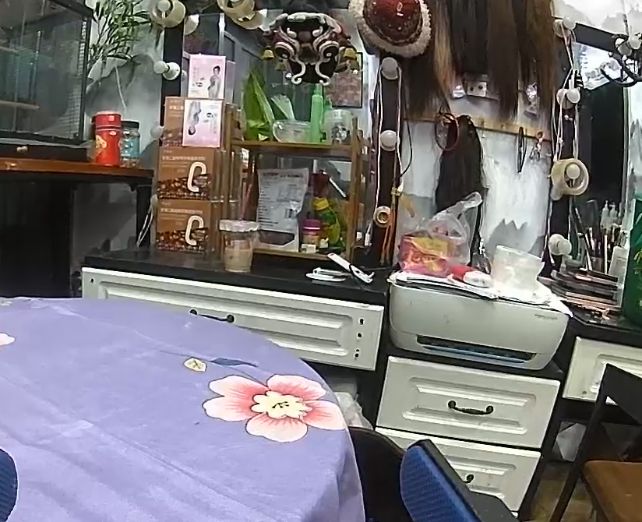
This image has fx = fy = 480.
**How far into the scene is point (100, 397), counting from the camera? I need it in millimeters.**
446 mm.

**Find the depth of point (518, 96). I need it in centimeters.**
131.9 cm.

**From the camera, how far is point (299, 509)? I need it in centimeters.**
32.1 cm.

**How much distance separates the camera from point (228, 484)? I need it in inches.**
13.3 in.

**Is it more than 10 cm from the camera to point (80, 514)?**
Yes.

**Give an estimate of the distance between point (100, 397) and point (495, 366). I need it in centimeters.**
87.0 cm.

